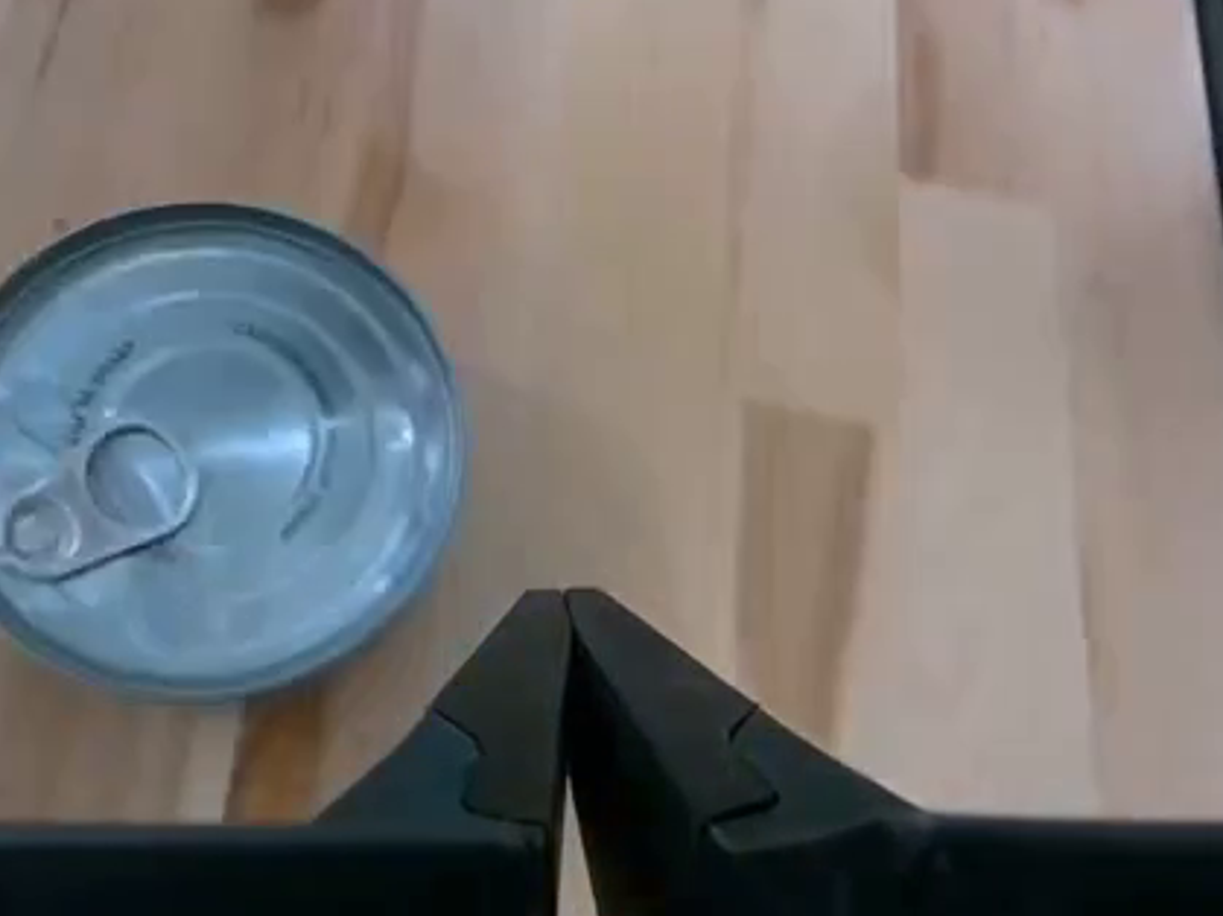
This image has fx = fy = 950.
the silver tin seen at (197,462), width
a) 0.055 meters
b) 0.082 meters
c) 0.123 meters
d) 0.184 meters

b) 0.082 meters

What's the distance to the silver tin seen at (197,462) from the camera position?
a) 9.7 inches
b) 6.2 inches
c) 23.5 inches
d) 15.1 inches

b) 6.2 inches

